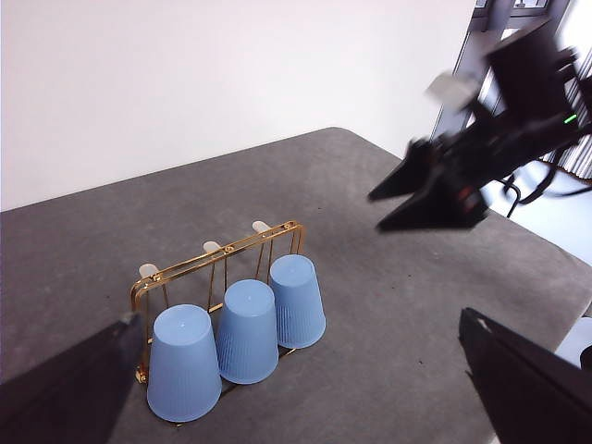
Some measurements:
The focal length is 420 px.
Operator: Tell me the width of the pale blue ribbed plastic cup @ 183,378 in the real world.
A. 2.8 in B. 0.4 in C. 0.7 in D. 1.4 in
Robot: A. 2.8 in
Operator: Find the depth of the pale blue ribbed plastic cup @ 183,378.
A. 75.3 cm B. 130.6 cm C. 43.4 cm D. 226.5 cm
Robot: C. 43.4 cm
